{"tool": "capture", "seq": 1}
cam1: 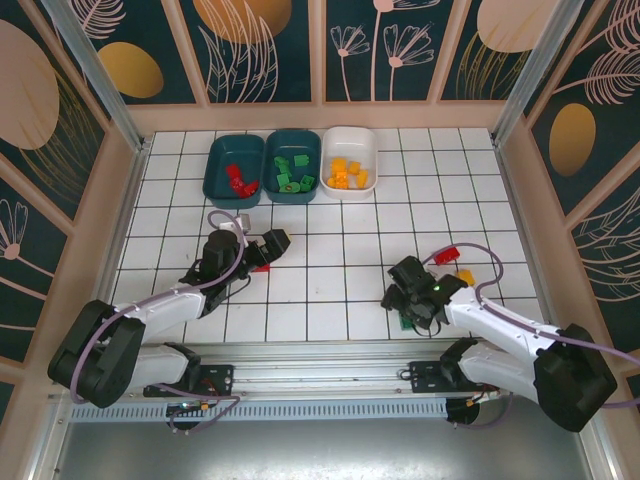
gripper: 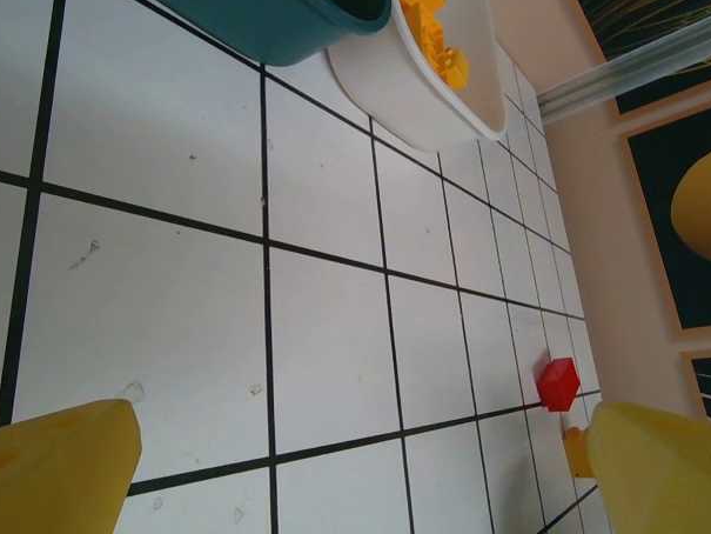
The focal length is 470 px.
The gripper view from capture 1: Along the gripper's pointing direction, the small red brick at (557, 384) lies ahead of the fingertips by 28.6 cm.
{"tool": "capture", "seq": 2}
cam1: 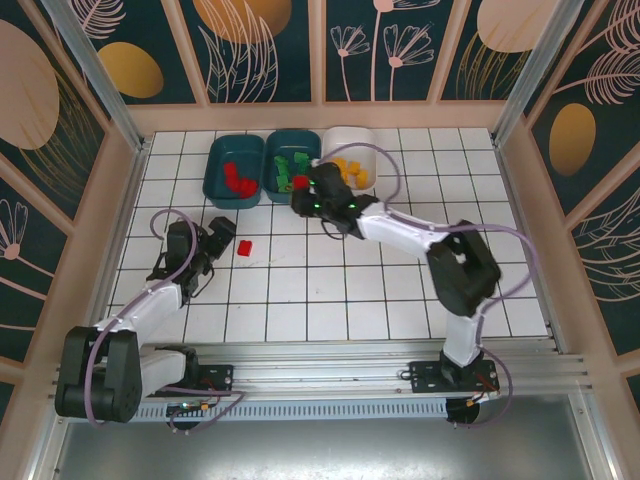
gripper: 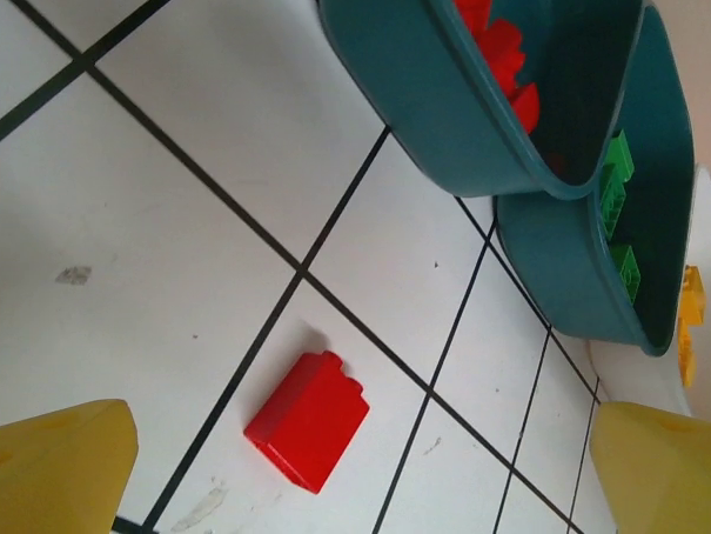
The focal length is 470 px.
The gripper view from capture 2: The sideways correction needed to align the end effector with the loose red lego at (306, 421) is 1.9 cm to the left.
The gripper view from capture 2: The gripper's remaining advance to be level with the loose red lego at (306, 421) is 5.2 cm.
